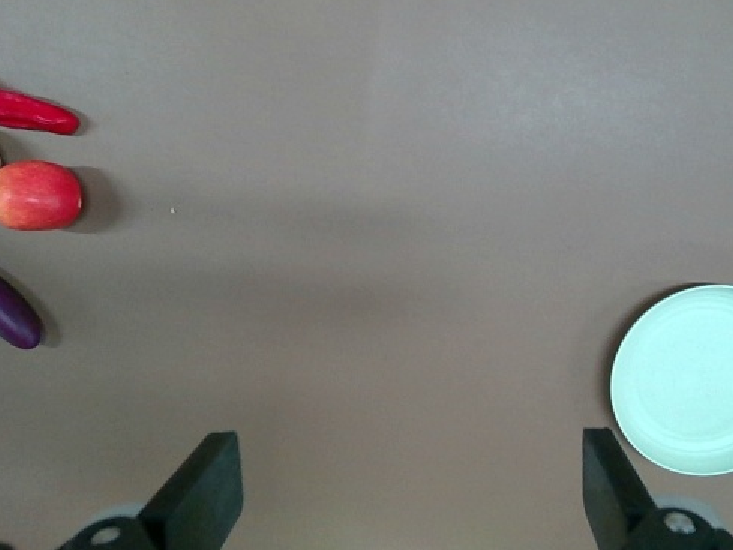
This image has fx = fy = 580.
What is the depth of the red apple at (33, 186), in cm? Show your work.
True span: about 6.9 cm
Edge pixels: (33, 161), (33, 230)
Span in pixels = 230 - 161 = 69 px
Depth = focal length * true span / span in pixels = 580 * 6.9 / 69 = 58.0 cm
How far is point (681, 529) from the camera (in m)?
0.10
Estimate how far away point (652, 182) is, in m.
0.63
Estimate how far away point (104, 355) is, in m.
0.66
